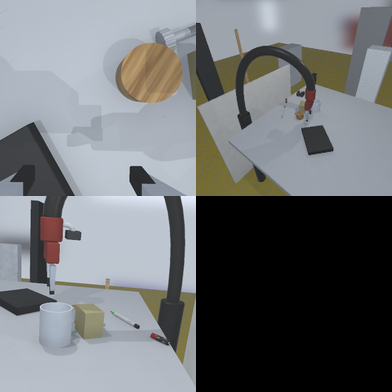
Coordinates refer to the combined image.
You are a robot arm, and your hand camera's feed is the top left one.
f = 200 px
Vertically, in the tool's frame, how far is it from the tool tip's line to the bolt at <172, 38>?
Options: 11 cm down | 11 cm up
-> 11 cm up
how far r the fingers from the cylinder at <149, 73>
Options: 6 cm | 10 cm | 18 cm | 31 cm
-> 10 cm
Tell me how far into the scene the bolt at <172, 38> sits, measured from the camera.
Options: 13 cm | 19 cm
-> 19 cm
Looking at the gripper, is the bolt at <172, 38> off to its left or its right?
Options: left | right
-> right
